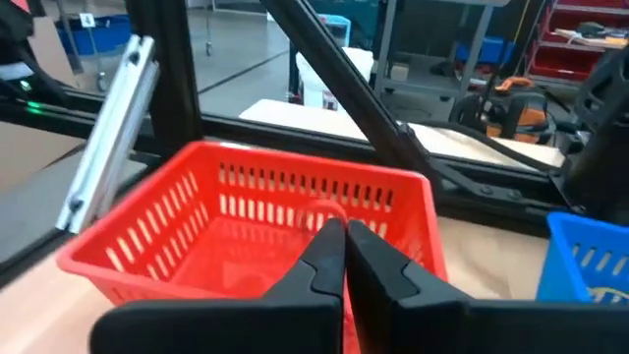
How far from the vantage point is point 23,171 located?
150.9cm

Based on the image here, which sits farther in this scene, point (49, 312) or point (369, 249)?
point (49, 312)

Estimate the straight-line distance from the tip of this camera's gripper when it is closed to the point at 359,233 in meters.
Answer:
0.018

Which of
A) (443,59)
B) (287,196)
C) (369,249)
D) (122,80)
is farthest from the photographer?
(443,59)

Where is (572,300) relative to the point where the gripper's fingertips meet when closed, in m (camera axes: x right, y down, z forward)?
(0.092, 0.030, 0.018)

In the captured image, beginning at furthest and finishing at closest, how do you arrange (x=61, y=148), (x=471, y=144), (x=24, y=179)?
(x=61, y=148) → (x=24, y=179) → (x=471, y=144)

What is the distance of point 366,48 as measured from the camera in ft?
6.950

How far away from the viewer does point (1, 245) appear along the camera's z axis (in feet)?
0.645

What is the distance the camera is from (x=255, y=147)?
12.62 inches

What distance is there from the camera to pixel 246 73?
10.368ft

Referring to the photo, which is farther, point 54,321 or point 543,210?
point 543,210

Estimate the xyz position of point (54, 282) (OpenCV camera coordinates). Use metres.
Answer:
(-0.149, 0.059, 0.180)

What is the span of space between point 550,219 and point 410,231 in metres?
0.071

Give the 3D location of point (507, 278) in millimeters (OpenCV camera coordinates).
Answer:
(122, 63, 202)

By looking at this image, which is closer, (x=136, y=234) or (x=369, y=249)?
(x=369, y=249)

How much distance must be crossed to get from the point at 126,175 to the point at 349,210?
0.185 metres

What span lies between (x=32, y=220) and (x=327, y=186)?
165.7 cm

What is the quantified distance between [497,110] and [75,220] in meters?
1.821

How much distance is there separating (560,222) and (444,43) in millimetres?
3273

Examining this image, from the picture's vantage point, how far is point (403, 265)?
7.3cm

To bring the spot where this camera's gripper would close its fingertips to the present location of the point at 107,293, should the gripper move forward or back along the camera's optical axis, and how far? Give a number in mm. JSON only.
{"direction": "forward", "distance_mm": 18}

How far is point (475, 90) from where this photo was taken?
308.5 cm

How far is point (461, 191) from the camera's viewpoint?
0.803 feet

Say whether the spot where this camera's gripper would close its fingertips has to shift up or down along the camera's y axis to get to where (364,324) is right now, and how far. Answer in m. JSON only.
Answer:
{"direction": "down", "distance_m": 0.018}

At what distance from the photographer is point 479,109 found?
173.5 centimetres

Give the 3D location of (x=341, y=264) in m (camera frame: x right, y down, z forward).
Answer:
(0.006, 0.019, 0.073)

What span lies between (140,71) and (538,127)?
1800mm
